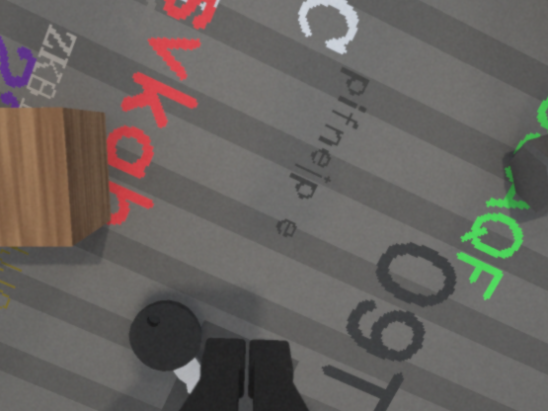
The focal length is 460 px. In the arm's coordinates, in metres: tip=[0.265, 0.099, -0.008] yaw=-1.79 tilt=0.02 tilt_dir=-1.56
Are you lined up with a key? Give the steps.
Key: pixel (168, 340)
Where the gripper would land: (246, 314)
Offset right in the image ≈ -0.024 m
Offset up in the image ≈ -0.007 m
Image right, in the arm's axes = (cos(yaw), sin(yaw)) = (cos(-1.79), sin(-1.79)) = (-0.217, -0.976)
Image up, in the arm's axes = (-sin(yaw), cos(yaw)) = (0.976, -0.217)
Move = offset right × image right + offset up × image up = -0.024 × (-0.217, -0.976) + (-0.007) × (0.976, -0.217) = (-0.002, 0.025) m
Target = tip + move = (0.265, 0.099) + (-0.002, 0.025) = (0.263, 0.124) m
Length of the move = √((-0.002)² + 0.025²) = 0.025 m
Lined up (within 0.02 m)? 0.025 ≥ 0.02, so no
